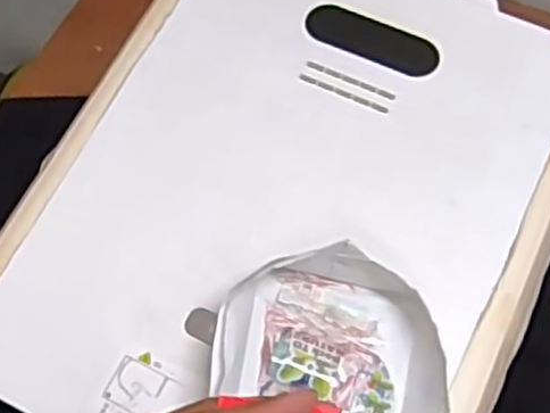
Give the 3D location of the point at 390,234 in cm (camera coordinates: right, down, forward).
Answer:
(9.2, 2.3, 65.0)

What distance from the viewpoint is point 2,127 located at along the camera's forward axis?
32.74 inches

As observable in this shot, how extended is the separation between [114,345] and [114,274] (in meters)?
0.057

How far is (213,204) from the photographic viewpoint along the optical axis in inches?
25.27

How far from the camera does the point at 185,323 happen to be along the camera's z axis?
600 millimetres

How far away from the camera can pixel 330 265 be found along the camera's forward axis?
591mm

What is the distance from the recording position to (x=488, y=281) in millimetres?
626

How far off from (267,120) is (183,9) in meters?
0.140

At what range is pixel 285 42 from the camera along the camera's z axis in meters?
0.716

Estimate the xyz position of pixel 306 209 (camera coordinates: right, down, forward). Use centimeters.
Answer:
(2.5, 0.3, 65.2)

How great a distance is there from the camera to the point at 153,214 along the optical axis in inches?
24.97

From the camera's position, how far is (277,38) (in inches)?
28.26

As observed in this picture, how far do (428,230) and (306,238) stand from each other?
99mm

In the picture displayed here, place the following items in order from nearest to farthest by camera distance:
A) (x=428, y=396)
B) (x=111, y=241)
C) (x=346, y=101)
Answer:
(x=428, y=396) → (x=111, y=241) → (x=346, y=101)

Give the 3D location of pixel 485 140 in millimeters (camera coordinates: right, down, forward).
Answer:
(174, -54, 680)

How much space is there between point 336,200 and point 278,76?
0.414ft

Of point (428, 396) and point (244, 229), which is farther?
point (244, 229)

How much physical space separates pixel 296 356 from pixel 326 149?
0.187 metres

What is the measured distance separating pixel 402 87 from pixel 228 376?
1.013ft

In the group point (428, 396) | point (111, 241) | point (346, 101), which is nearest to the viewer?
point (428, 396)

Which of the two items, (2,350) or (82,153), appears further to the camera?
(82,153)

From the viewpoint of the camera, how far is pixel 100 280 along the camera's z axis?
61.1cm

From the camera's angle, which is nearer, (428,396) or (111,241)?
(428,396)
